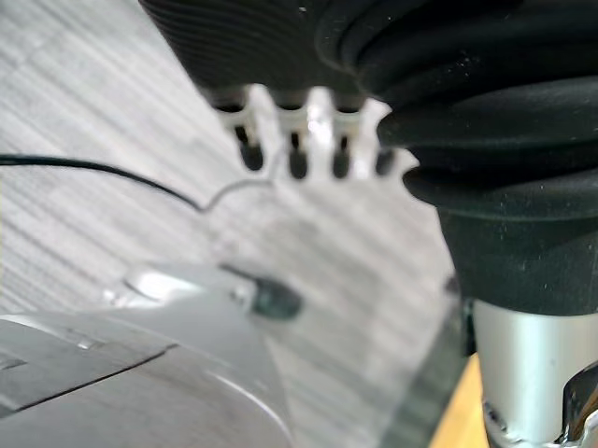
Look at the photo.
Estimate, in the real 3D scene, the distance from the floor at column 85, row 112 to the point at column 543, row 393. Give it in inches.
Between the floor at column 85, row 112 and the point at column 543, row 393, the distance is 27.4 inches.
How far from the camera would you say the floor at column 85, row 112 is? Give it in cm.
The floor at column 85, row 112 lies at roughly 51.4 centimetres from the camera.
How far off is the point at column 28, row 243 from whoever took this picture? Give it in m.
Measured from the camera, the point at column 28, row 243 is 0.464 metres away.
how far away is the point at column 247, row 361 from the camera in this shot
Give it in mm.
The point at column 247, row 361 lies at roughly 157 millimetres from the camera.
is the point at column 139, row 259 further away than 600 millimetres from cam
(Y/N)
N
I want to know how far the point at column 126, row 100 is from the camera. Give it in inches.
The distance between the lens and the point at column 126, row 100 is 21.1 inches.
